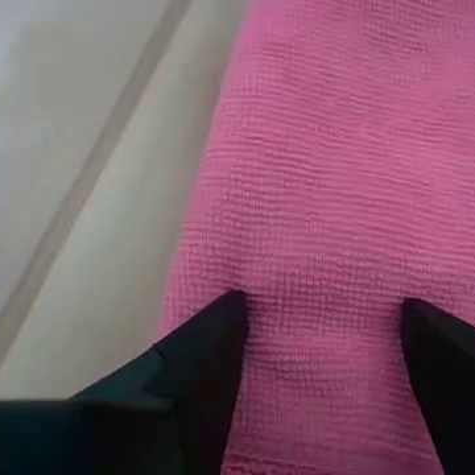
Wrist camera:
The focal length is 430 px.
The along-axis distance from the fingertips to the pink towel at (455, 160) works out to 1.1 inches.
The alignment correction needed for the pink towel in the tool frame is 1.5 inches to the right and 1.3 inches up.
